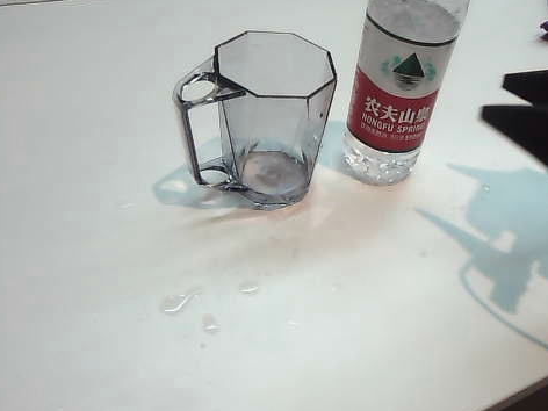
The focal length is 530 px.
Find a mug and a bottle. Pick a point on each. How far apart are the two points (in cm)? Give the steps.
Mug: pixel (269, 80), depth ≈ 38.2 cm
Bottle: pixel (417, 7), depth ≈ 34.7 cm
Offset across the image ≈ 10.9 cm
Depth offset = 38.2 − 34.7 = 3.5 cm
Straight-line distance = √(offset across the image² + depth offset²) = √(10.9² + 3.5²) = 11.4 cm
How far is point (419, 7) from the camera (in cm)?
34.7
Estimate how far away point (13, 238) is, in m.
0.352
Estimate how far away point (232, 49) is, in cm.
35.1
